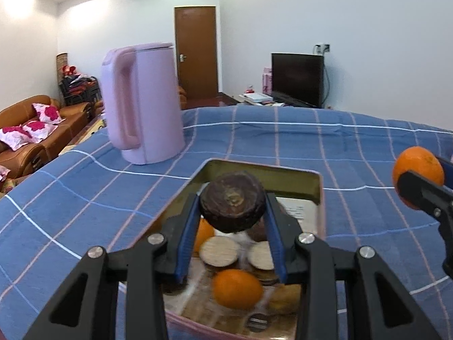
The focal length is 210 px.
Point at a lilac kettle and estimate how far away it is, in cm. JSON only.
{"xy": [138, 80], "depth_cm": 29.9}
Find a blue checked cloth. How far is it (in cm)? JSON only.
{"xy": [89, 197], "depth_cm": 25.6}
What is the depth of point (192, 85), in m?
4.195
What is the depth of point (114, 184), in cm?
29.3
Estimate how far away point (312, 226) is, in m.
0.211
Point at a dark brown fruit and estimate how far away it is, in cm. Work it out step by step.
Position in the image: (232, 202)
Opposite edges: (200, 208), (265, 196)
Size in the image = √((265 − 200)² + (208 − 196)²) = 66 px
Actual size ≈ 3.5 cm
Distance = focal length × actual size ÷ size in the image = 210 × 3.5 ÷ 66 = 11.1 cm
